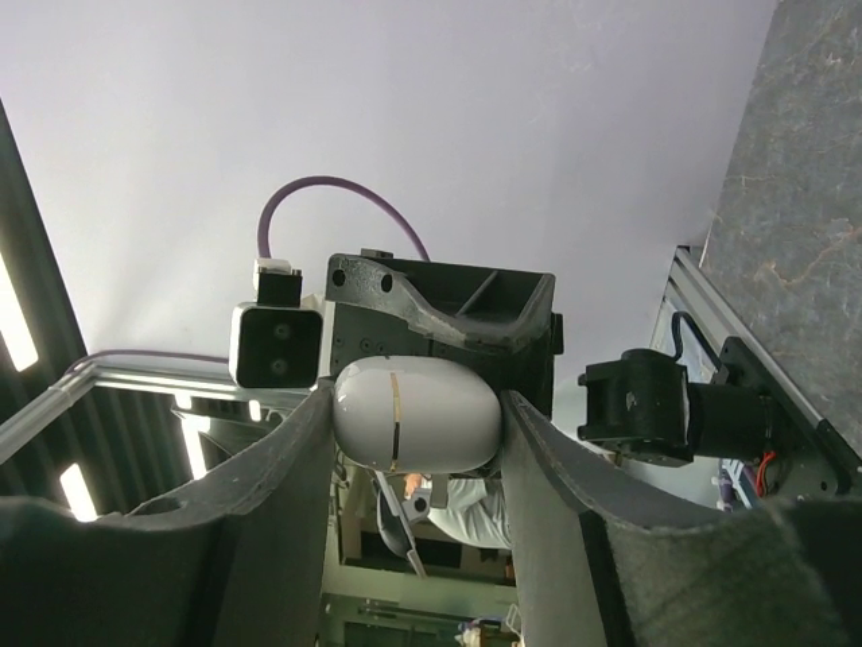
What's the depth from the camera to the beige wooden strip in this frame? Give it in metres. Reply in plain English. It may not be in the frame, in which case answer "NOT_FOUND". NOT_FOUND
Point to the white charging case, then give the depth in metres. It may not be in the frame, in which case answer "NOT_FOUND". (406,411), 0.133 metres
